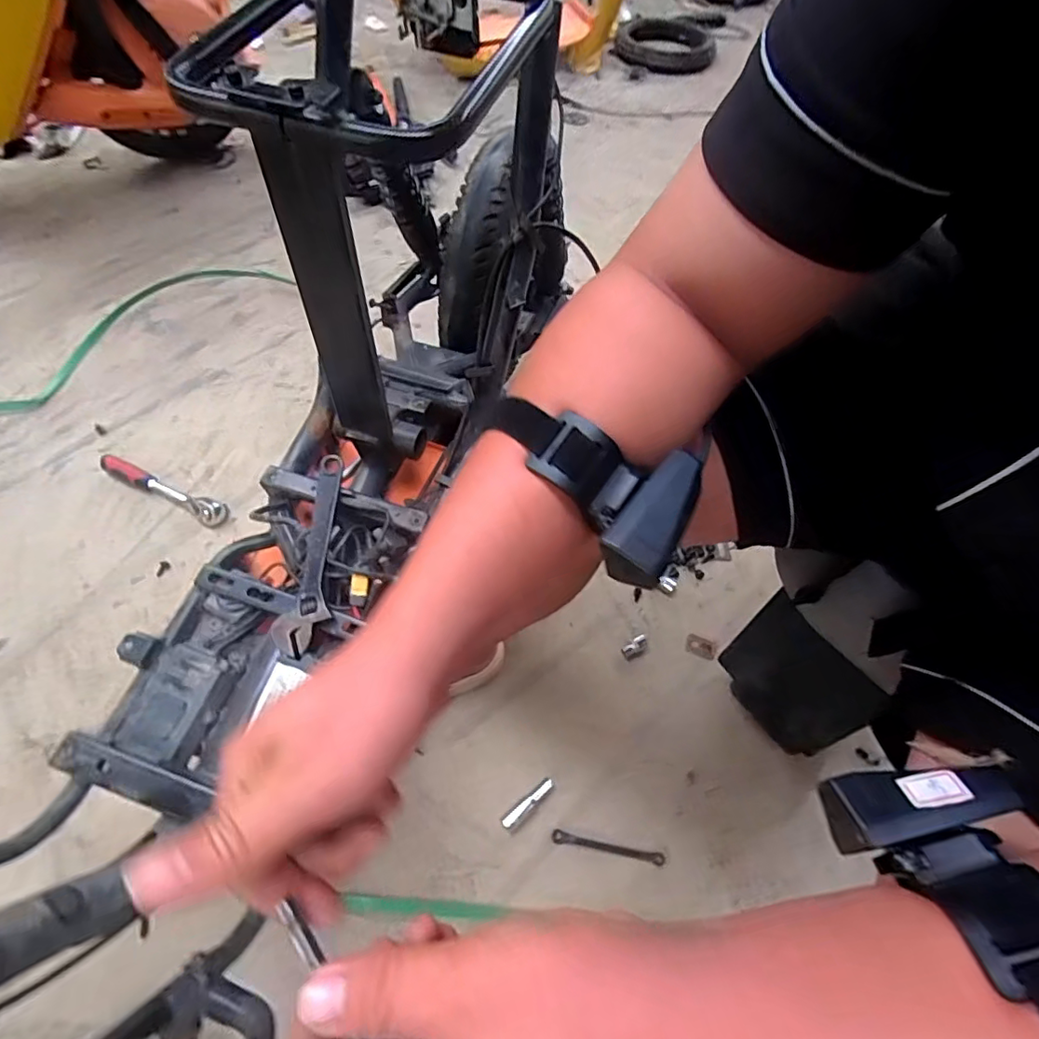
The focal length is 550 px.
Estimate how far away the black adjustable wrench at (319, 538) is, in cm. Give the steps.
Edge pixels: (342, 463), (283, 655)
Physical size across the view ~ 19.8 cm
Size in pixels = sqrt((342 - 283)**2 + (655 - 463)**2) = 201 px
Distance = focal length * physical size / size in pixels = 550 * 19.8 / 201 = 54.2 cm
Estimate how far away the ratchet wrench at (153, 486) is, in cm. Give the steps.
Edge pixels: (99, 463), (229, 521)
Physical size across the view ~ 23.4 cm
Size in pixels = sqrt((229 - 99)**2 + (521 - 463)**2) = 142 px
Distance = focal length * physical size / size in pixels = 550 * 23.4 / 142 = 90.6 cm
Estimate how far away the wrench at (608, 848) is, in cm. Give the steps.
Edge pixels: (551, 835), (666, 861)
Physical size across the view ~ 14.8 cm
Size in pixels = sqrt((666 - 551)**2 + (861 - 835)**2) = 118 px
Distance = focal length * physical size / size in pixels = 550 * 14.8 / 118 = 69.0 cm
